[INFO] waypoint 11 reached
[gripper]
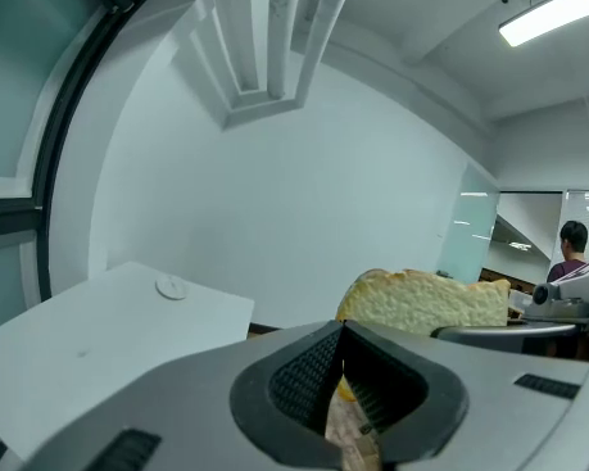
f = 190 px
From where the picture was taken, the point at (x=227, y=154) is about 1.44 metres away.
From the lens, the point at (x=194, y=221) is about 1.49 metres away.
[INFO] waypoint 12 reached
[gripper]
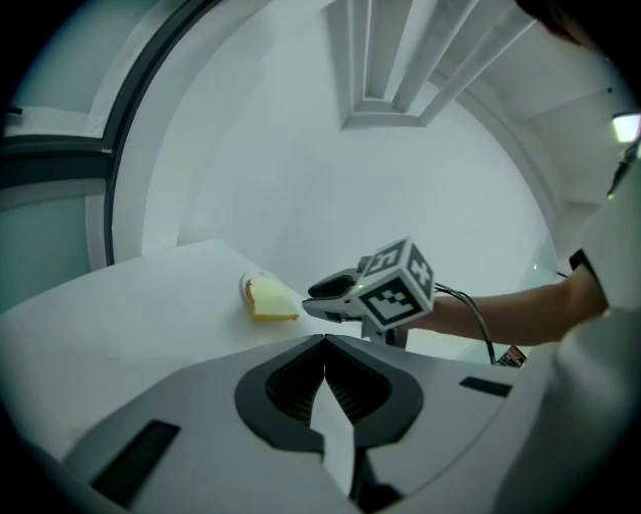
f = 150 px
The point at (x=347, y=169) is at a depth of 1.00 metres.
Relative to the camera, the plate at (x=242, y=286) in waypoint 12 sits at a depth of 0.36 metres.
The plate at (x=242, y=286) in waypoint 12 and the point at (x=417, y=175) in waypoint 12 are 1.27 metres apart.
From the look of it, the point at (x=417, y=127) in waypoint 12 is 0.84 metres from the camera.
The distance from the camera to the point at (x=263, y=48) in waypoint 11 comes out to 0.94 metres.
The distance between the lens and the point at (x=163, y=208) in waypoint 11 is 1.03 metres.
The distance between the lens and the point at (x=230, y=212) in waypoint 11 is 1.50 metres.
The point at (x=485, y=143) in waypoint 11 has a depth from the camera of 1.62 metres.
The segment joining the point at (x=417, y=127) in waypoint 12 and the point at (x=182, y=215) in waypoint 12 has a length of 1.51 metres.
